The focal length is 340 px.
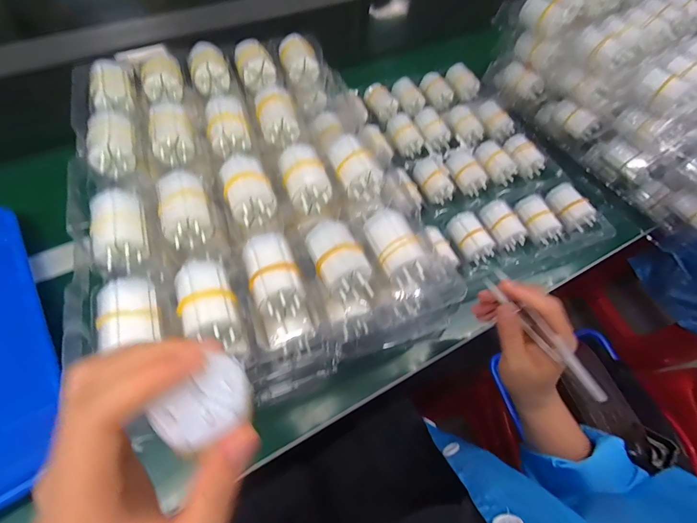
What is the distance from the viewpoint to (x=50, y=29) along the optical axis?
3.957 feet

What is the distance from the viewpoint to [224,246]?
0.346m

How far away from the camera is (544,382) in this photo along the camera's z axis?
0.305m

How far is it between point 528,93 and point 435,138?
0.584 ft

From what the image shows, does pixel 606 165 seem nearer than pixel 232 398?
No

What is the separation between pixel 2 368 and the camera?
0.484m

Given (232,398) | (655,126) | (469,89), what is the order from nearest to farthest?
(232,398) < (655,126) < (469,89)

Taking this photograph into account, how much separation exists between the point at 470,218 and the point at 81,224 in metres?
0.410

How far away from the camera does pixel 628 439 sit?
1.735 ft

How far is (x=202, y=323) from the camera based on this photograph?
229 mm

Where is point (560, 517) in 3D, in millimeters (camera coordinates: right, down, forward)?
(133, 161, 216)

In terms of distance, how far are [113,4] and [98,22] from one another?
3.56 inches

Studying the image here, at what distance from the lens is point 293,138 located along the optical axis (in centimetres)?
35.8

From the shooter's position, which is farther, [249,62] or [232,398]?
[249,62]

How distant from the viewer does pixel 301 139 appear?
0.364 meters

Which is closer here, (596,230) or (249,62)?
(249,62)

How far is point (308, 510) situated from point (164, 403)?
1.192ft

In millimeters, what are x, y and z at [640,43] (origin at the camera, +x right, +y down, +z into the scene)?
(400, -299, 471)

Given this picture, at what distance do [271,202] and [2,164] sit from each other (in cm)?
110.4

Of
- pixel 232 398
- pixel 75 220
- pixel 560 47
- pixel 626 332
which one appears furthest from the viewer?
pixel 626 332

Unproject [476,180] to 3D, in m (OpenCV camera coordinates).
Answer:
(0.180, -0.114, 0.484)

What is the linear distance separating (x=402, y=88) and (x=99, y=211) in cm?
49.3

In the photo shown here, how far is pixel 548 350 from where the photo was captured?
0.941 feet
